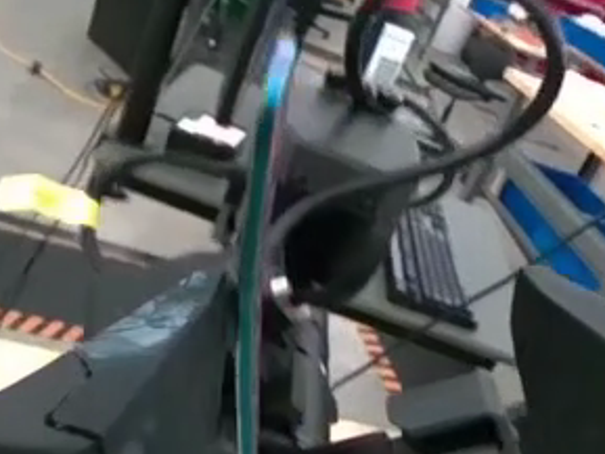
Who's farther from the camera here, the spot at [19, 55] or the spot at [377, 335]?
The spot at [19, 55]
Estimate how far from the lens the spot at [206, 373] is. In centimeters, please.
~9 centimetres
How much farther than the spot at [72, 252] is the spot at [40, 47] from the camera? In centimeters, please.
~158 centimetres
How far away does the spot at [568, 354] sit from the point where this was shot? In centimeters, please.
~9 centimetres
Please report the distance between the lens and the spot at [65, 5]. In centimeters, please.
~476 centimetres
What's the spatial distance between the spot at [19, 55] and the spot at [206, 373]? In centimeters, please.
~408 centimetres
